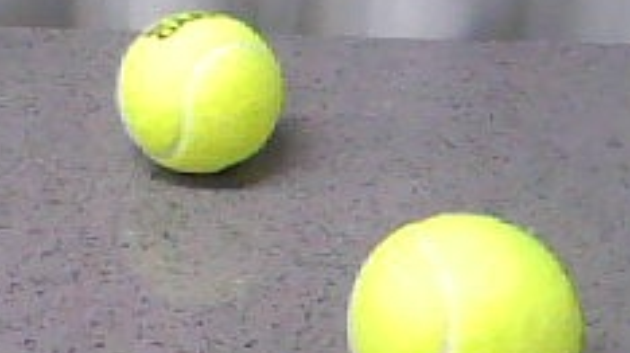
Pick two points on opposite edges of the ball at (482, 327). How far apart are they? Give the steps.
Physical size ≈ 6.6 cm
Edge pixels: (348, 327), (582, 327)
Size in pixels = 582 - 348 = 234 px
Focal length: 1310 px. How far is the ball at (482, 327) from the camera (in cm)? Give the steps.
Depth = focal length * physical size / size in pixels = 1310 * 6.6 / 234 = 36.9 cm
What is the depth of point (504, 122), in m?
0.586
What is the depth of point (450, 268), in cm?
37.3
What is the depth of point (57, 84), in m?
0.639
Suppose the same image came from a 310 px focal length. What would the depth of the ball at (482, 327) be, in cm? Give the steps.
Depth = focal length * physical size / size in pixels = 310 * 6.6 / 234 = 8.7 cm
